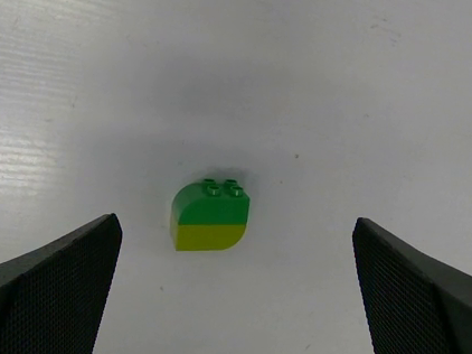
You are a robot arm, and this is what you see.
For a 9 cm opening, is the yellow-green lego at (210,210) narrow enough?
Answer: Yep
